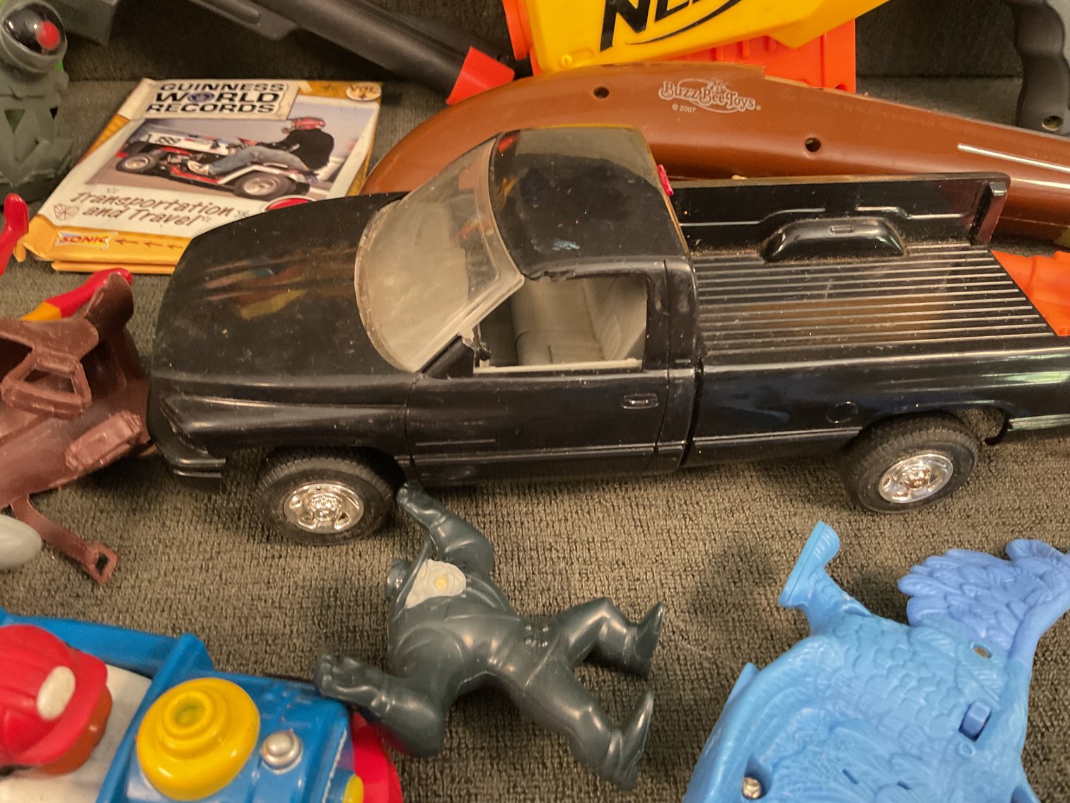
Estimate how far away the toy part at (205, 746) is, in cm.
15.1
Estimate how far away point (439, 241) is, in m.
0.200
